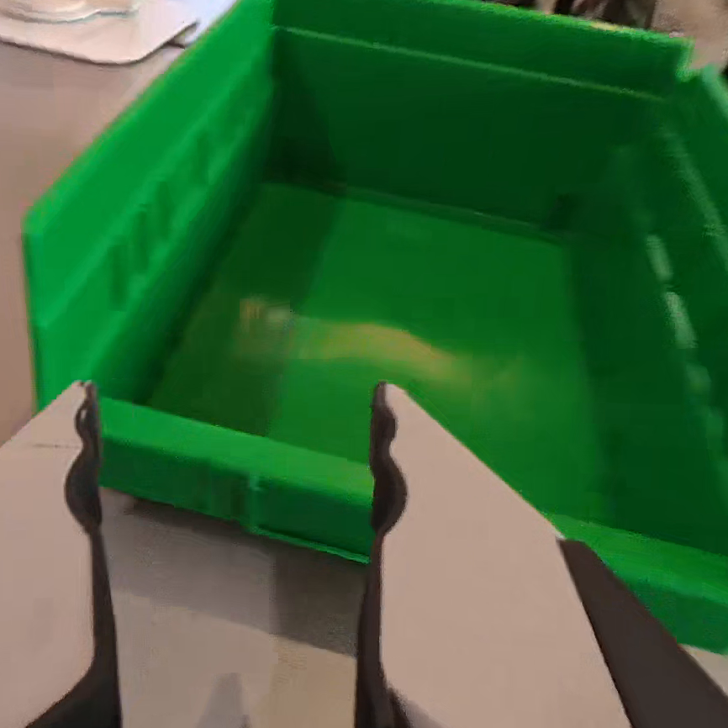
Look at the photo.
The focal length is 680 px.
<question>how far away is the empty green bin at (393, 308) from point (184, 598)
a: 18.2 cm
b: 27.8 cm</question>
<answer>a</answer>
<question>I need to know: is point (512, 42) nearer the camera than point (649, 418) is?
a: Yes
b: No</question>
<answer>b</answer>
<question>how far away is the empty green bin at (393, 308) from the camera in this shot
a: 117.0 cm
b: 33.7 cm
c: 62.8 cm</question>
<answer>b</answer>
